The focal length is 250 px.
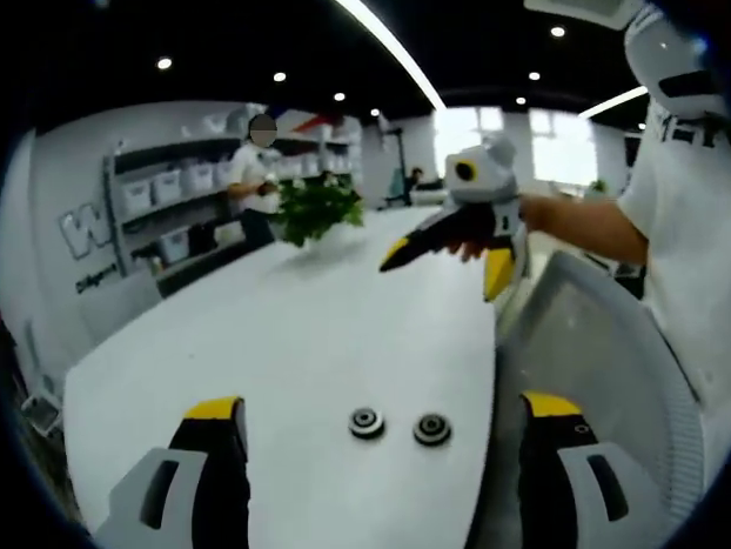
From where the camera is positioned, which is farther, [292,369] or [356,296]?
[356,296]

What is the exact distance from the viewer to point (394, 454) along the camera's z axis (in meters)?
0.228

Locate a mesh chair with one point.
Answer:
[592, 346]

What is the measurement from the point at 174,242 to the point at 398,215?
6.585 feet

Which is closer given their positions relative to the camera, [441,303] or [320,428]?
[320,428]

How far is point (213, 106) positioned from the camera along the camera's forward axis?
2.123 meters

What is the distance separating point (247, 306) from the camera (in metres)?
0.659

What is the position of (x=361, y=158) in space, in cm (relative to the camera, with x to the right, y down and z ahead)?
(-9.7, -228.1, 452.8)

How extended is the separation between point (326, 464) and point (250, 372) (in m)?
0.238

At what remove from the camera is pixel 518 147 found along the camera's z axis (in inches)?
146.86

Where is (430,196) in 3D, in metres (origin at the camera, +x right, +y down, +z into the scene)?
(0.882, -1.066, 3.220)

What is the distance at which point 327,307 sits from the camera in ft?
1.938

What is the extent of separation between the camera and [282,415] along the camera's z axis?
29.9 centimetres

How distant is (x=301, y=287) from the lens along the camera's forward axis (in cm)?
73.2

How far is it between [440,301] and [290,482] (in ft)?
1.496

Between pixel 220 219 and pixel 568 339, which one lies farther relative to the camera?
pixel 220 219

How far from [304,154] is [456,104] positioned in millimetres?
3282

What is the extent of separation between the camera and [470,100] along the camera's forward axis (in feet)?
12.532
